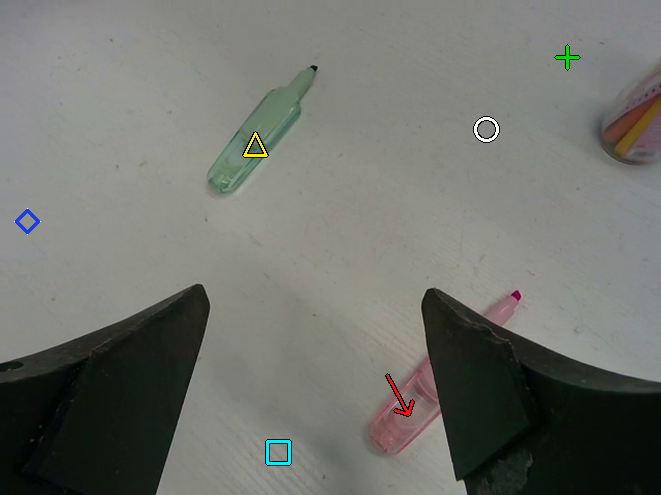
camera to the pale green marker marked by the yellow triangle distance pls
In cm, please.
Roughly 27.0 cm.

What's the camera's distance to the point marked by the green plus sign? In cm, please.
29.1 cm, roughly.

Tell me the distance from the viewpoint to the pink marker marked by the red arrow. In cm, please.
It's 21.4 cm away.

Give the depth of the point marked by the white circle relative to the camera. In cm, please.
It's roughly 27.5 cm from the lens.

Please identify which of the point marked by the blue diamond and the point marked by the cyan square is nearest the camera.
The point marked by the cyan square is the nearer one.

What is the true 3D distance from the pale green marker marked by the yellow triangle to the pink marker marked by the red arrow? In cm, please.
Roughly 19.1 cm in a straight line.

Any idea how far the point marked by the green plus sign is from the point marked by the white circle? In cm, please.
Estimated: 8.9 cm.

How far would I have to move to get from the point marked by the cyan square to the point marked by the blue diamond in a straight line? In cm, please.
roughly 22.8 cm

